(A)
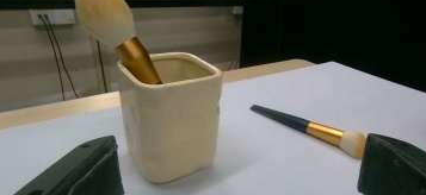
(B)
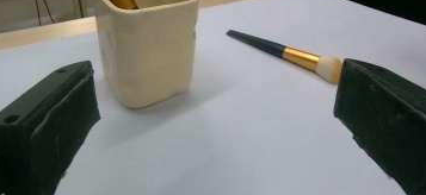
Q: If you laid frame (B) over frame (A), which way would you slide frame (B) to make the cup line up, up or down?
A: down
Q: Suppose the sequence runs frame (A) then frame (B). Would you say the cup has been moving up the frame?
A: yes
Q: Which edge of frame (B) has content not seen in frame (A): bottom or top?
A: bottom
